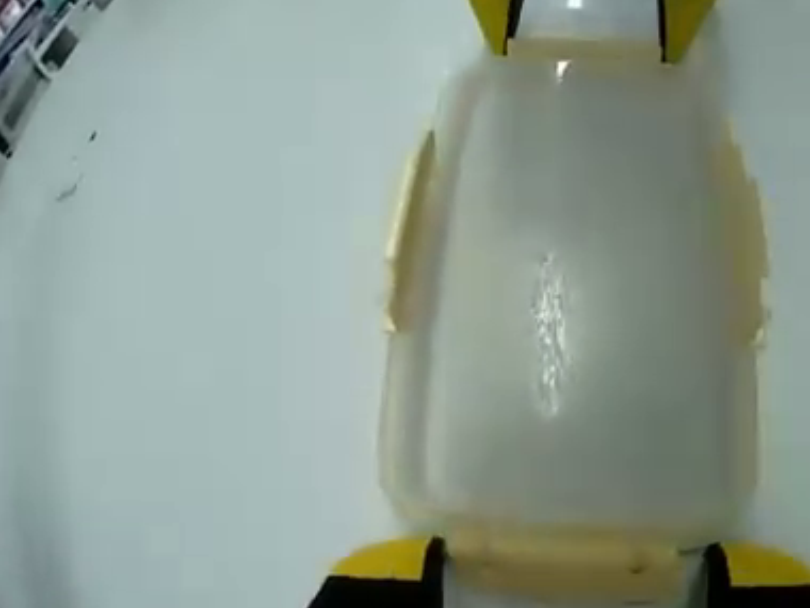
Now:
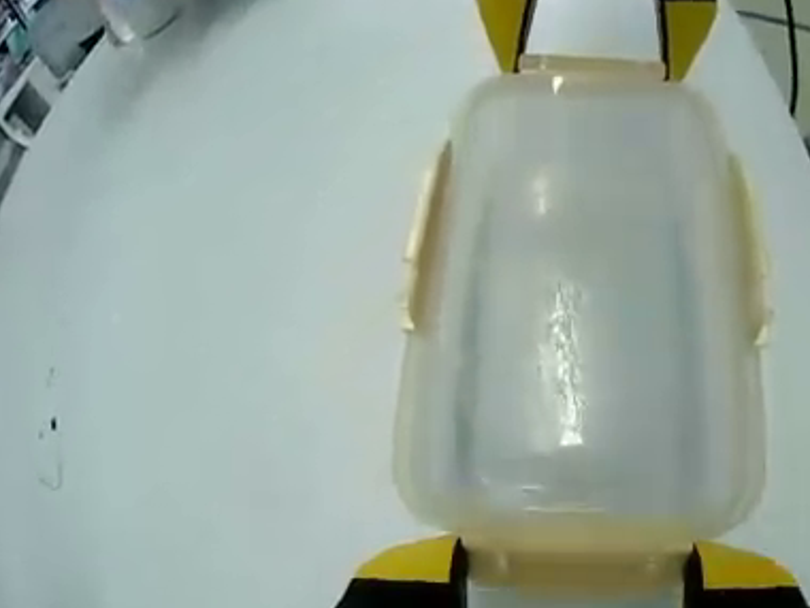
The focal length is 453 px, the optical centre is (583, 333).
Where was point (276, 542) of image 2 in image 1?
[298, 87]
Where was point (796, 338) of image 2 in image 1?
out of view
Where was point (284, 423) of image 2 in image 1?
[344, 15]
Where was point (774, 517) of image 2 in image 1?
[789, 63]
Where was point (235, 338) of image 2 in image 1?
out of view
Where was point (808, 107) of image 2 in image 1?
out of view
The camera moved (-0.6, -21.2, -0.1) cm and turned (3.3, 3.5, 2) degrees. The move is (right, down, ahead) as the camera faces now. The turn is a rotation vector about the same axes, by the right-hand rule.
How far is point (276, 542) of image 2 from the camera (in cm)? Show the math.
Match in image 1: (298, 87)
Lens distortion: too large to triangulate
Depth ≈ 16.7 cm
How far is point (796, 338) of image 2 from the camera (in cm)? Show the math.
Match in image 1: out of view, so can't triangulate
Depth ≈ 21.9 cm
